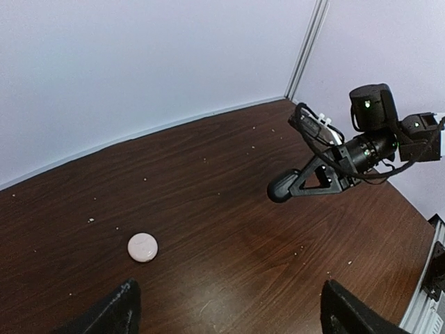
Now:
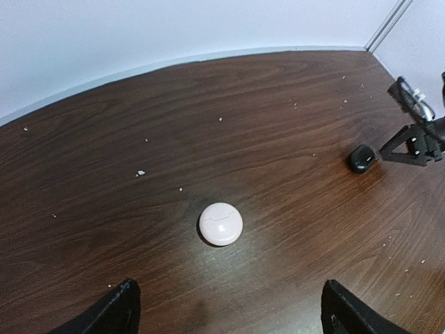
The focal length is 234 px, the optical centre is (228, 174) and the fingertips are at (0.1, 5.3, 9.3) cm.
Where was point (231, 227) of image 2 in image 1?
[149, 248]
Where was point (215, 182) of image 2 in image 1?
[141, 221]
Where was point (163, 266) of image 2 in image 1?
[106, 279]
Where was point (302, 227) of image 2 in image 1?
[209, 246]
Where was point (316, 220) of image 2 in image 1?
[221, 241]
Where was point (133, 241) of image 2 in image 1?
[86, 264]
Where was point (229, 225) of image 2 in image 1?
[148, 248]
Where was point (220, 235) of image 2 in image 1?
[142, 255]
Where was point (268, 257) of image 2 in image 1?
[181, 270]
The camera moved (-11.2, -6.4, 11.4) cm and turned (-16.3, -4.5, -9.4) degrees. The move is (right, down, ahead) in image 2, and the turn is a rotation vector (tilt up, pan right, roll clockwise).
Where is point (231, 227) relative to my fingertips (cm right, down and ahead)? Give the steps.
Same point in image 1: (149, 248)
Lens distortion: too large to triangulate
Depth: about 25.8 cm
Right of the camera = (x - centre x) * depth / focal length = (231 - 228) * 25.8 / 234 = 0.3 cm
Down from the camera = (y - centre y) * depth / focal length = (227 - 174) * 25.8 / 234 = 5.8 cm
Offset = (right, down, depth) - fingertips = (0.3, 5.8, 25.8) - (0.1, 5.3, 9.3) = (0.2, 0.5, 16.5) cm
Between the fingers? no
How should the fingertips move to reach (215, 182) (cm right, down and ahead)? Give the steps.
Same point in image 1: (141, 221)
Lens distortion: too large to triangulate
Depth: about 29.7 cm
Right of the camera = (x - centre x) * depth / focal length = (215 - 228) * 29.7 / 234 = -1.6 cm
Down from the camera = (y - centre y) * depth / focal length = (182 - 174) * 29.7 / 234 = 1.0 cm
Offset = (right, down, depth) - fingertips = (-1.6, 1.0, 29.7) - (0.1, 5.3, 9.3) = (-1.7, -4.3, 20.4) cm
Between the fingers? no
